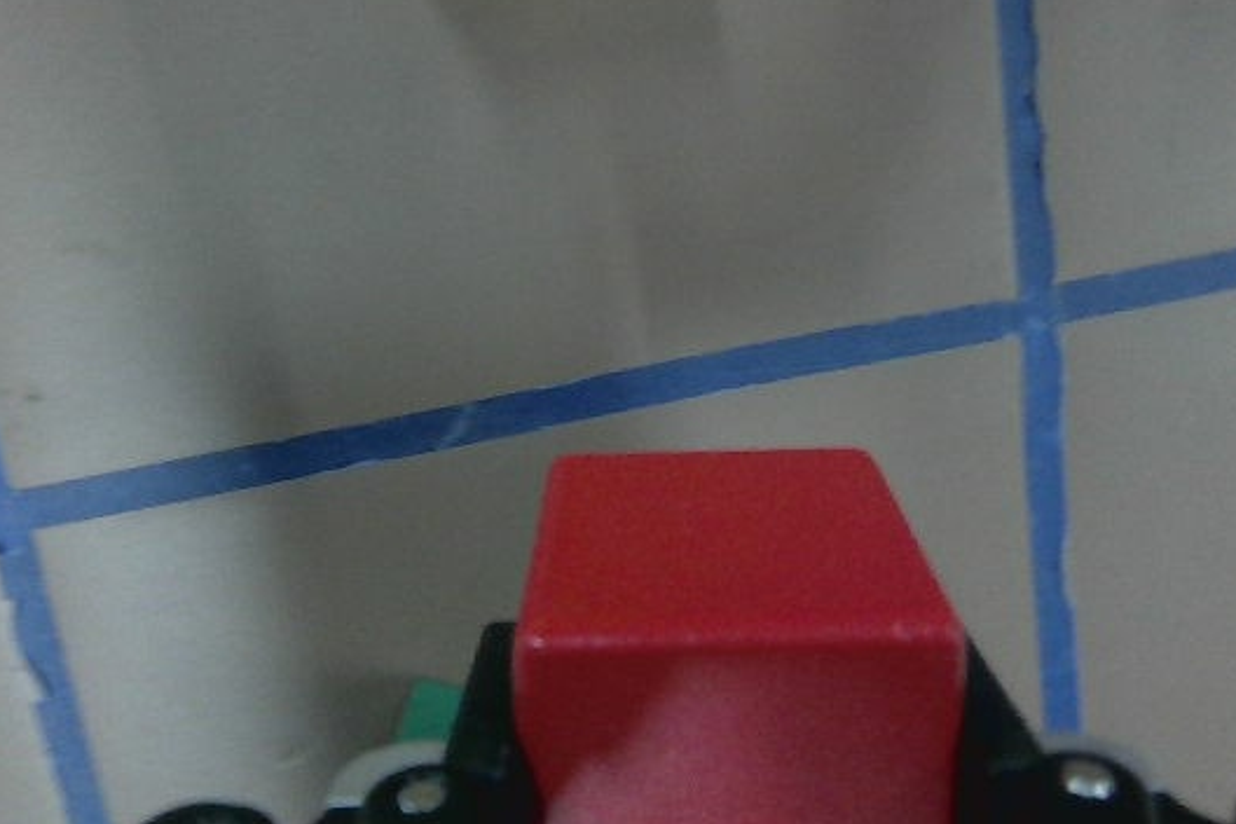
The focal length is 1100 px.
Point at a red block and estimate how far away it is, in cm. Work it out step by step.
Position in the image: (738, 654)
Endpoints: (516, 649), (963, 649)
Size in the image = 963 - 516 = 447 px
True size ≈ 5.0 cm
Distance = focal length * true size / size in the image = 1100 * 5.0 / 447 = 12.3 cm
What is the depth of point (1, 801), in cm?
26.8
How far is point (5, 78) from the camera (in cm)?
22.7
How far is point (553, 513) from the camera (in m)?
0.149
